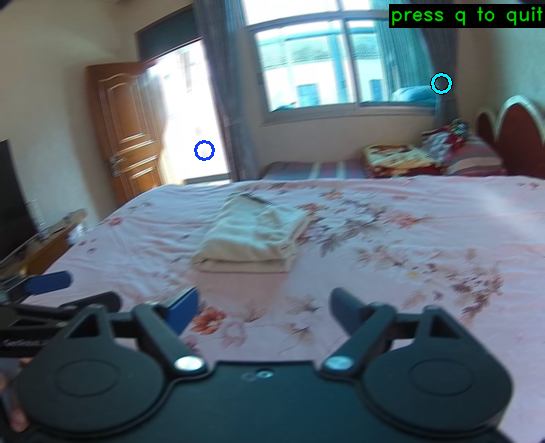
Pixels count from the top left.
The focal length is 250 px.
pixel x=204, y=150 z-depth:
3.17 meters.
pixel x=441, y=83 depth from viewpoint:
1.54 meters.
